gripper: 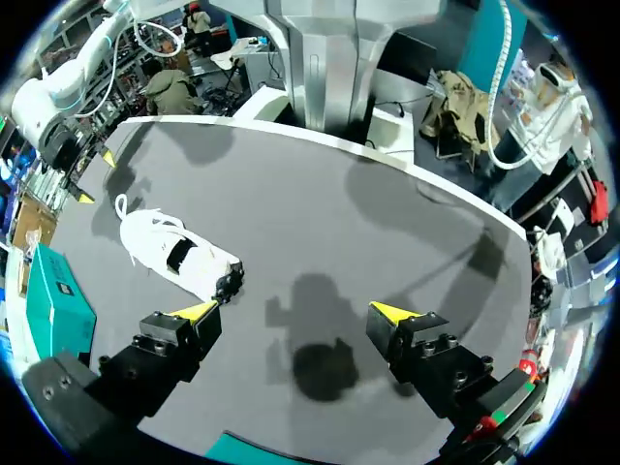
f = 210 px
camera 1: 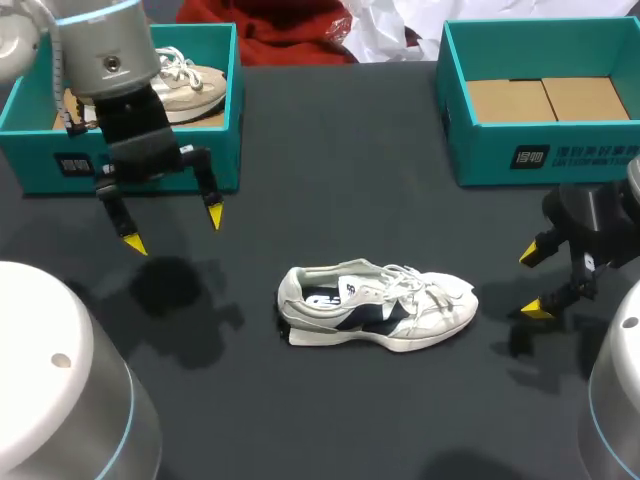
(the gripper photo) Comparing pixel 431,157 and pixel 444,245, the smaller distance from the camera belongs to pixel 444,245.
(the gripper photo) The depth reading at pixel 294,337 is 0.284 m.
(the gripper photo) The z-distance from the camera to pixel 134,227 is 0.279 m.
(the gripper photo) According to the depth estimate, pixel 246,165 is 0.416 m from the camera.
